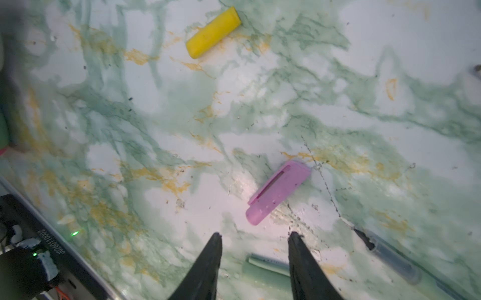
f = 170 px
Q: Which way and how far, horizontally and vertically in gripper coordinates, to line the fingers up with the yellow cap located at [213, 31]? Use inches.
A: 1.1 inches to the left / 4.0 inches up
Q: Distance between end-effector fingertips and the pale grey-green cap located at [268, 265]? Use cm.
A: 6.1 centimeters
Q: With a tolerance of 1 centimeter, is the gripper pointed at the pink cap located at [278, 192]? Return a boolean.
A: False
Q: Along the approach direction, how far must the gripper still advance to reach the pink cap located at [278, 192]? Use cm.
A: 3.0 centimeters
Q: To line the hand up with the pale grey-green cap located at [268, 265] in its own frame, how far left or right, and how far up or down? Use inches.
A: 0.6 inches to the right / 2.2 inches down
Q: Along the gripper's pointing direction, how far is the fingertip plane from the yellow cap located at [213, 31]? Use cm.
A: 7.5 centimeters
